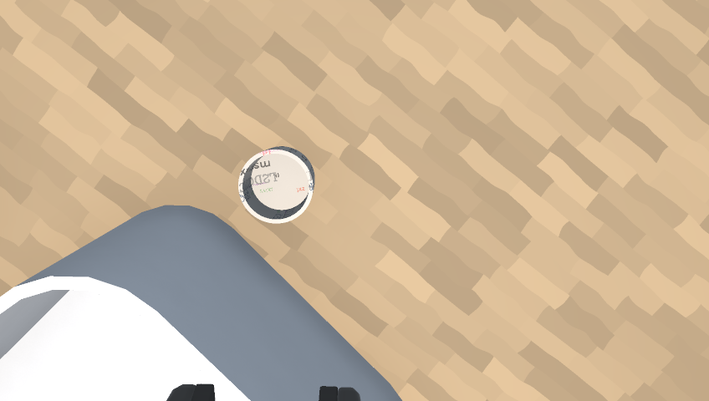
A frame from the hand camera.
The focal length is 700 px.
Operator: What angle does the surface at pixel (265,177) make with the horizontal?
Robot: 0 deg.
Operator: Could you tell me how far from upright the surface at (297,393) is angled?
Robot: 0 deg.
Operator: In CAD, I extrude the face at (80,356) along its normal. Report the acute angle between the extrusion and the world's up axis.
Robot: 0 deg.
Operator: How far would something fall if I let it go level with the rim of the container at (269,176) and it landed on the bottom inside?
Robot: 0.9 inches.
